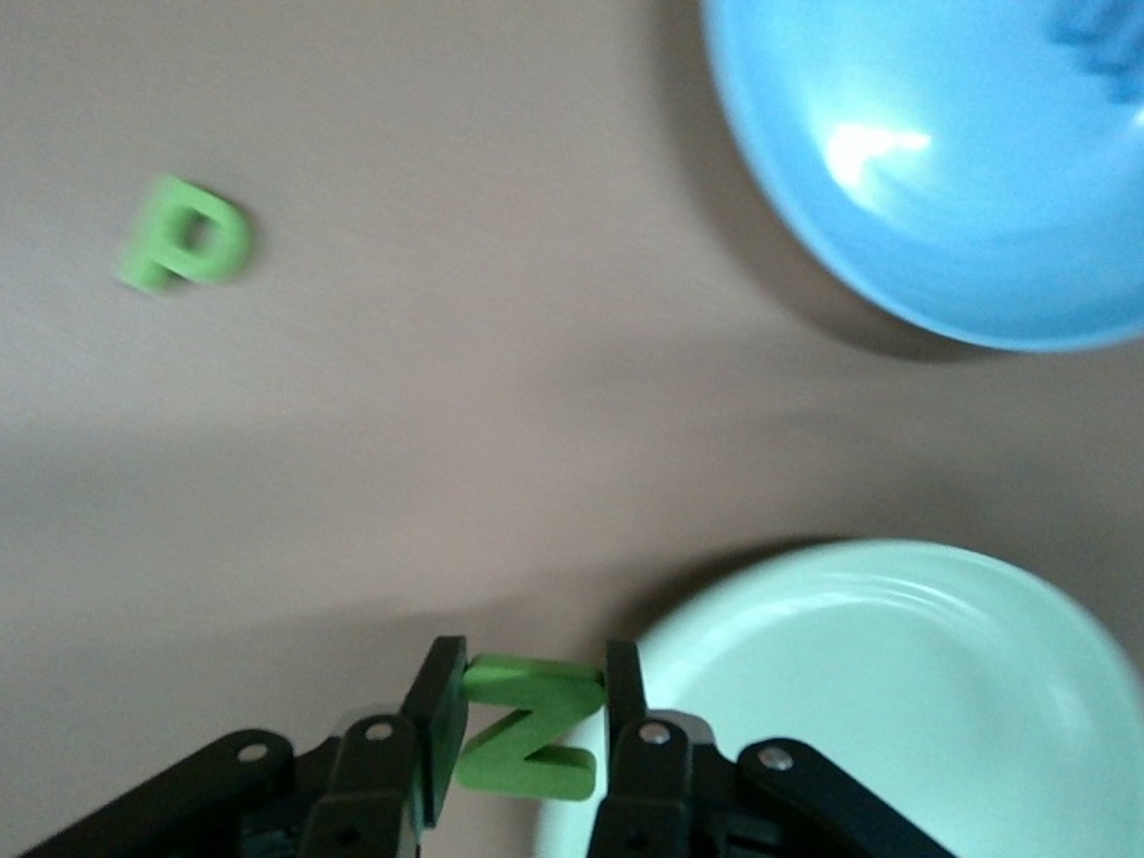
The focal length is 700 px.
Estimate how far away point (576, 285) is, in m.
0.203
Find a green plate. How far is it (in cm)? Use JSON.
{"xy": [935, 669], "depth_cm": 21.8}
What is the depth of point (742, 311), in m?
0.209
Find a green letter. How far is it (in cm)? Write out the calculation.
Location: (165, 249)
Edge pixels: (138, 224), (237, 269)
Apparent size = √((237 - 138)² + (269 - 224)²) = 109 px
True size ≈ 2.9 cm
Depth = focal length × true size / apparent size = 700 × 2.9 / 109 = 18.6 cm
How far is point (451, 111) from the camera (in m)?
0.193
